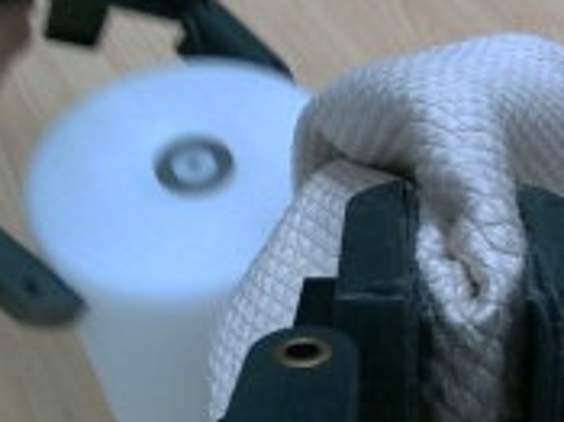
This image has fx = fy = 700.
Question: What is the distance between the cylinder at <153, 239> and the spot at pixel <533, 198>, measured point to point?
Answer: 3.8 inches

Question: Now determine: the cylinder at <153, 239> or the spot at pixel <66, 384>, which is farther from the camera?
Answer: the spot at pixel <66, 384>

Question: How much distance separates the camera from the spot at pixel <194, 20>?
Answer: 8.6 inches

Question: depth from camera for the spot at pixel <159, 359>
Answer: 6.9 inches

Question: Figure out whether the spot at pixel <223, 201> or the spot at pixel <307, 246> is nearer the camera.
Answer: the spot at pixel <307, 246>

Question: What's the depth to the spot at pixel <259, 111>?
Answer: 7.5 inches

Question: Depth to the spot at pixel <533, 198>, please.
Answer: 3.7 inches

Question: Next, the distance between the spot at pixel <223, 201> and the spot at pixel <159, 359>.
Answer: 1.6 inches

